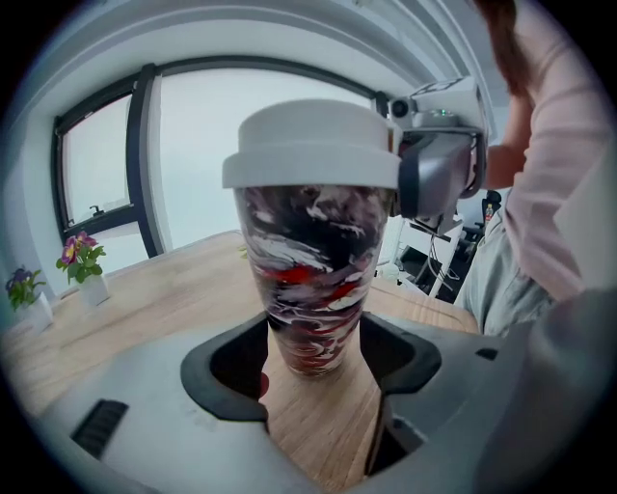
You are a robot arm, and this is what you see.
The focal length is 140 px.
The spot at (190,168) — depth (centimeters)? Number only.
57
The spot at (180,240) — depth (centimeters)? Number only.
66
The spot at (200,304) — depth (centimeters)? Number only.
19
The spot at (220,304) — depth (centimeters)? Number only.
20
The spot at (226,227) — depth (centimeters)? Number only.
81
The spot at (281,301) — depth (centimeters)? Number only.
8
